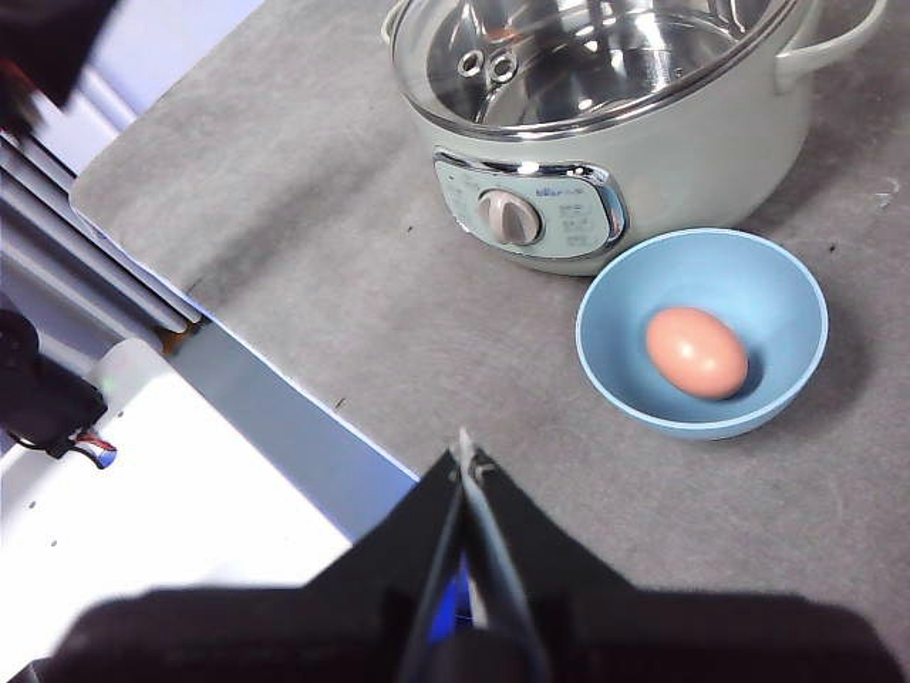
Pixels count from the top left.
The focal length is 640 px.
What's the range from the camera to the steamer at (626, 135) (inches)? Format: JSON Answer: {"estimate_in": 12.3}
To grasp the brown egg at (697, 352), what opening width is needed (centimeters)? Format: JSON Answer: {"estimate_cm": 4.1}
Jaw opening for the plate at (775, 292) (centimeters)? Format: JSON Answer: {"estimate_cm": 11.9}
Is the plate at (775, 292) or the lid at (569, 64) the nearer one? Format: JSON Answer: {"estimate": "plate"}
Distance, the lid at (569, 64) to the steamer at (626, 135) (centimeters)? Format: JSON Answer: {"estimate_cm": 18.1}
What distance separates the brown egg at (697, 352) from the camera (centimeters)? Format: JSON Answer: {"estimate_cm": 33.4}
